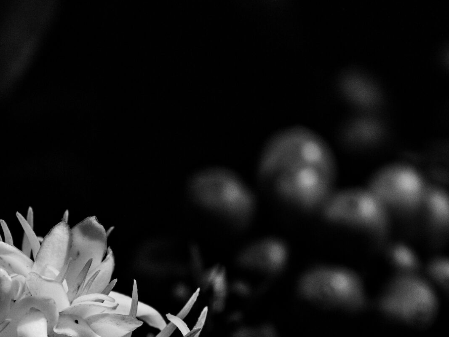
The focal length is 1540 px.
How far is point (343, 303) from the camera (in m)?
0.242
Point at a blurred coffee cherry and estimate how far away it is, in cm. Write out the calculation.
Pixel: (400, 197)
Opposite edges: (393, 164), (411, 238)
Apparent span = √((411 - 393)² + (238 - 164)²) = 76 px
True span ≈ 1.3 cm
Distance from the camera = focal length · true span / apparent span = 1540 · 1.3 / 76 = 26.3 cm
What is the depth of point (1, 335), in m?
0.160
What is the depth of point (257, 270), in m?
0.245
